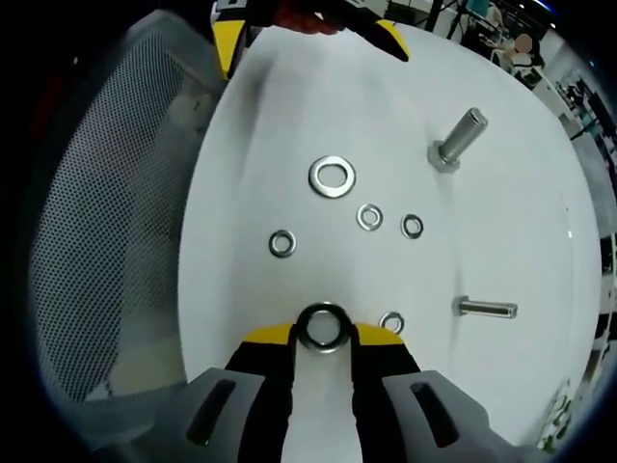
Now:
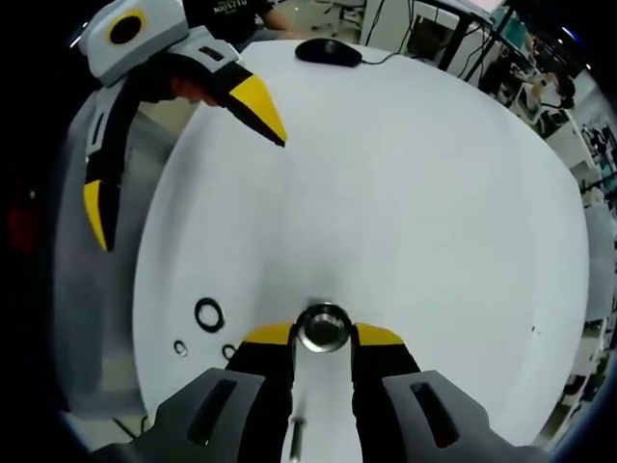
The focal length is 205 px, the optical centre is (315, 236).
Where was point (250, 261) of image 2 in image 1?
[367, 122]
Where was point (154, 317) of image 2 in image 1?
[232, 215]
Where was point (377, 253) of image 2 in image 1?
[454, 121]
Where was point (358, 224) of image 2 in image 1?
[434, 104]
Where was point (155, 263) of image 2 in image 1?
[235, 148]
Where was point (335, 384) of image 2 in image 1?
[478, 232]
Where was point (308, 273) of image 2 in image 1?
[419, 129]
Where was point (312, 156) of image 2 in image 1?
[381, 67]
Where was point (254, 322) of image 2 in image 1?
[390, 172]
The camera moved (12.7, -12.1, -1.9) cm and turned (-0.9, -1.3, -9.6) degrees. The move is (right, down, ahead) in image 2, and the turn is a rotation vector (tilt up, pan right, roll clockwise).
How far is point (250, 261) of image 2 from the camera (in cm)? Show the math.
Same point in image 1: (367, 122)
Lens distortion: too large to triangulate
Depth by eye ≈ 18.0 cm
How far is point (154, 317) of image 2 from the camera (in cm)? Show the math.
Same point in image 1: (232, 215)
Lens distortion: too large to triangulate
Depth by eye ≈ 16.6 cm
